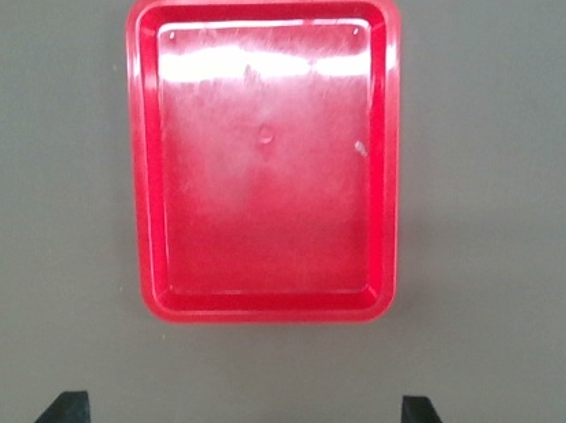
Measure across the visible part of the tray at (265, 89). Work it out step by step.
Physical span ≈ 26.3 cm
Opposite edges: (133, 154), (398, 154)
Span in the image = 398 - 133 = 265 px
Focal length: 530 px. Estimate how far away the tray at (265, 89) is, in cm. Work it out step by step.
Depth = focal length · physical span / span in the image = 530 · 26.3 / 265 = 52.6 cm
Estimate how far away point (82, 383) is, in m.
0.606
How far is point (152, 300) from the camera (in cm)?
55.3
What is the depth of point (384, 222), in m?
0.543
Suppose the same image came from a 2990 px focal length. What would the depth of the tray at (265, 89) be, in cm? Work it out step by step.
Depth = focal length · physical span / span in the image = 2990 · 26.3 / 265 = 296.7 cm
